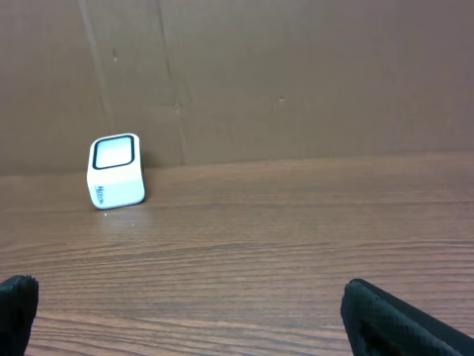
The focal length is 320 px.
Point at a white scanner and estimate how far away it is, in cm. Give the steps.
Position in the image: (117, 170)
Opposite edges: (87, 175), (141, 167)
Apparent size = √((141 − 87)² + (175 − 167)²) = 55 px
Real size ≈ 9.3 cm
Depth = focal length × real size / apparent size = 320 × 9.3 / 55 = 54.1 cm
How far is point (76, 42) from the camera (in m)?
0.62
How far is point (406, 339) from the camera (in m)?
0.07
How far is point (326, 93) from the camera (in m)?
0.57
